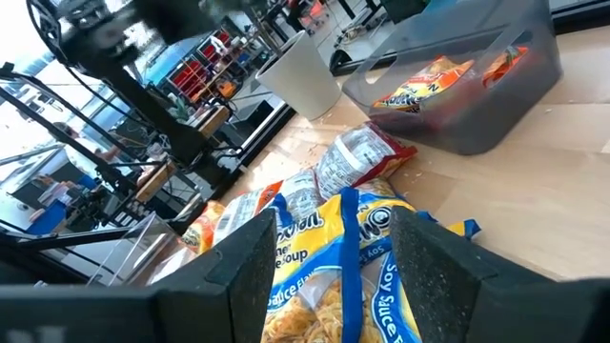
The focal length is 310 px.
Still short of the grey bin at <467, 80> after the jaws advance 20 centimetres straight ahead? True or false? false
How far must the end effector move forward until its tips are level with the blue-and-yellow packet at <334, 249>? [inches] 3.2
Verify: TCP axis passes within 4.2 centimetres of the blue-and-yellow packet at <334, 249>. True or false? false
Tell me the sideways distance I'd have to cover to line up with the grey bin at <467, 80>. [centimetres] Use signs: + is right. 12.3
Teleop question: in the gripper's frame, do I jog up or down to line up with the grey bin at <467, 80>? up
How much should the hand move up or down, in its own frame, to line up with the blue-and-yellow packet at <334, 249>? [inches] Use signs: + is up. -2.7
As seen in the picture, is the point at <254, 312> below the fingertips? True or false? true
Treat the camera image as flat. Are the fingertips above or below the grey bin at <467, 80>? below
